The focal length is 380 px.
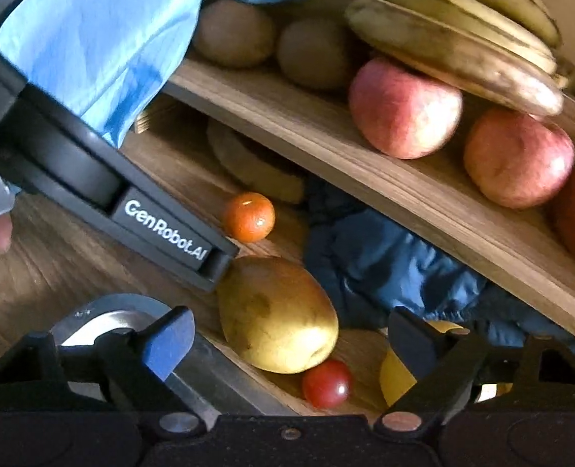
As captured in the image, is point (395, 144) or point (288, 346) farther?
point (395, 144)

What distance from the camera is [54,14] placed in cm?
18.3

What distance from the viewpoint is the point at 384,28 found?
0.553ft

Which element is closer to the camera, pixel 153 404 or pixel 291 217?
pixel 153 404

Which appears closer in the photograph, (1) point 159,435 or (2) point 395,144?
(1) point 159,435

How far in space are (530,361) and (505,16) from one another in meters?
0.186

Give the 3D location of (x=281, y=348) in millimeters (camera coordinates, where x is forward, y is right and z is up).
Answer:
(161, -2, -50)

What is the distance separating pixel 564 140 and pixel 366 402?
0.173 meters

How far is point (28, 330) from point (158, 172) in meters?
0.148

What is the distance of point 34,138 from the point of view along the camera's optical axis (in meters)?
0.080

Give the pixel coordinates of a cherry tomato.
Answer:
(327,384)

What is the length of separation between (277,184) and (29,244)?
171 millimetres

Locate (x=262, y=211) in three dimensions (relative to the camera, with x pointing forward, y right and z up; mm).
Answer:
(230, -15, 13)

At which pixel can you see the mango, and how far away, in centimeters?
(276,313), 16.2 centimeters

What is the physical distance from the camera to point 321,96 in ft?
0.795

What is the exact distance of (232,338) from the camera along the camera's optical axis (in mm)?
172

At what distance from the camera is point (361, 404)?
176 mm

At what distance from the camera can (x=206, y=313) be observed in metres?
0.200

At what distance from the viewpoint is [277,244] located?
0.241 m
